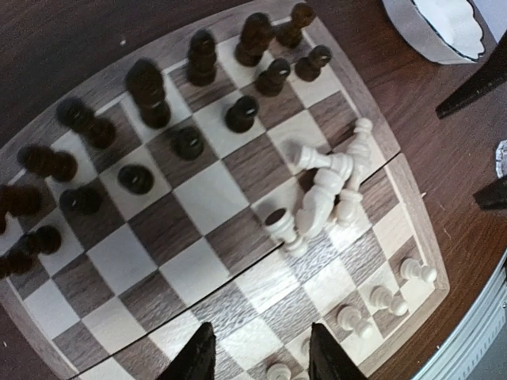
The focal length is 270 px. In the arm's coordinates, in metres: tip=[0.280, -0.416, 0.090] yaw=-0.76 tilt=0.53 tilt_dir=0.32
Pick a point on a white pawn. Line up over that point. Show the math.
White pawn: at (410, 269)
Spot straight below the gripper: (239, 294)
Gap right in the image ≈ 0.121 m
Gap up in the image ≈ 0.005 m
Image right, in the arm's axes = (cos(yaw), sin(yaw)) = (cos(-0.76), sin(-0.76)) = (0.725, -0.689)
Image up, in the arm's axes = (-sin(yaw), cos(yaw)) = (0.689, 0.725)
Move = gap right × image right + gap up × image up = 0.121 × (0.725, -0.689) + 0.005 × (0.689, 0.725) = (0.091, -0.080) m
Target = tip + move = (0.280, -0.416) + (0.091, -0.080) = (0.371, -0.496) m
Distance to move = √(0.091² + (-0.080)²) = 0.121 m
Lined up before the move (within 0.02 m)? 0.121 ≥ 0.02, so no
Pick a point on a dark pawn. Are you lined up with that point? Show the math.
Dark pawn: at (270, 82)
Spot straight below the gripper: (239, 294)
Gap right in the image ≈ 0.013 m
Gap up in the image ≈ 0.117 m
Image right, in the arm's axes = (cos(yaw), sin(yaw)) = (cos(-0.76), sin(-0.76)) = (0.725, -0.689)
Image up, in the arm's axes = (-sin(yaw), cos(yaw)) = (0.689, 0.725)
Move = gap right × image right + gap up × image up = 0.013 × (0.725, -0.689) + 0.117 × (0.689, 0.725) = (0.090, 0.076) m
Target = tip + move = (0.280, -0.416) + (0.090, 0.076) = (0.370, -0.340) m
Distance to move = √(0.090² + 0.076²) = 0.118 m
Lined up (within 0.02 m)? 0.118 ≥ 0.02, so no
